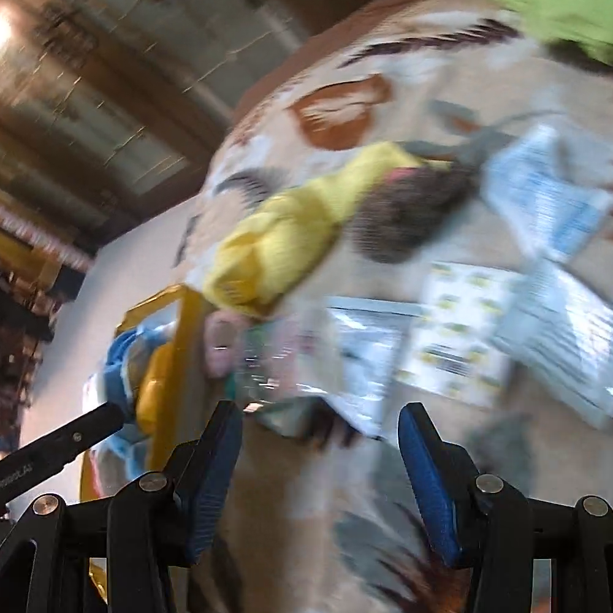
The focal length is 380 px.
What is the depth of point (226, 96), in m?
1.067
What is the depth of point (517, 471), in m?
0.160
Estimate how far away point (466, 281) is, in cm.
19.0
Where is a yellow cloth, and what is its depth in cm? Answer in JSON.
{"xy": [277, 245], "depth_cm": 26.7}
